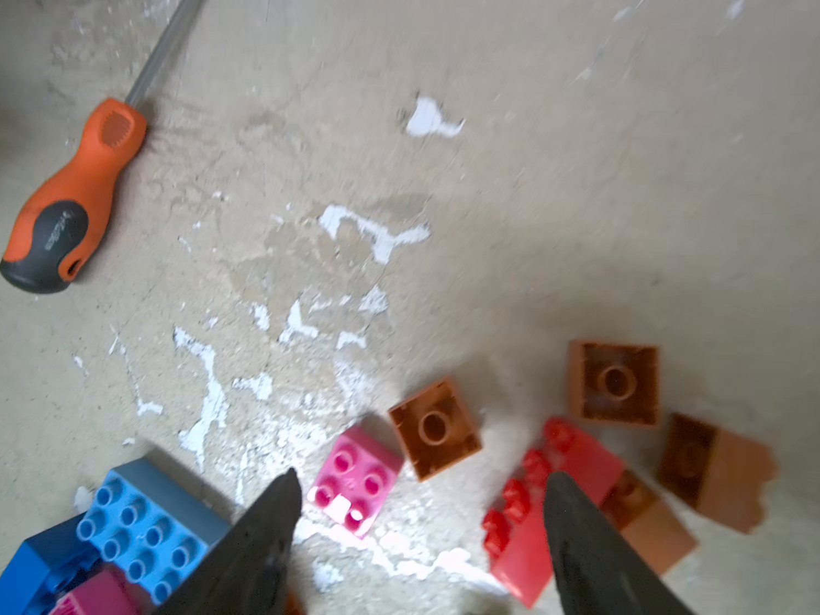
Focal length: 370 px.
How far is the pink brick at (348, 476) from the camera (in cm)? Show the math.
Real size ≈ 3.1 cm
Endpoints: (324, 463), (386, 497)
Apparent size = √((386 - 324)² + (497 - 463)²) = 71 px
Distance from the camera = focal length · real size / apparent size = 370 · 3.1 / 71 = 16.2 cm
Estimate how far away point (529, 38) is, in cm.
20.2
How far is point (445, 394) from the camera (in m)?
0.169
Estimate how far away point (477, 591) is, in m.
0.172
